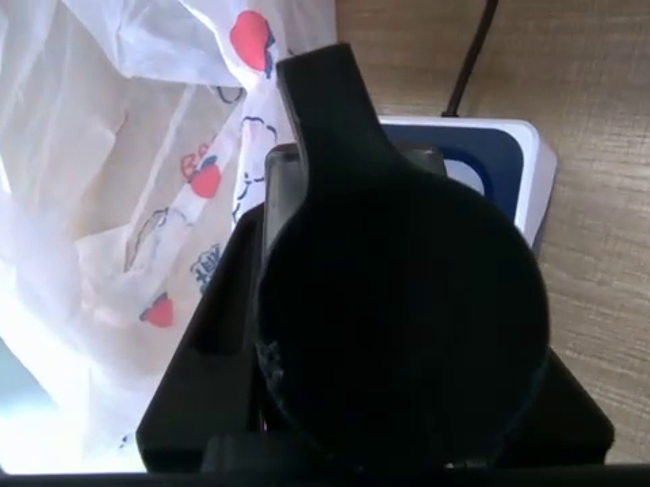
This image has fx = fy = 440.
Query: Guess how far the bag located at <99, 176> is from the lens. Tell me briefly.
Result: Around 35.8cm.
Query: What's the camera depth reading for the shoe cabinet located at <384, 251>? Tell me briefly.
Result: No shoe cabinet in view, so I can't say.
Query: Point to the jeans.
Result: I don't see any jeans in this image.
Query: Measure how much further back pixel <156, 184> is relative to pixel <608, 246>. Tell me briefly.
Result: 13.6cm.
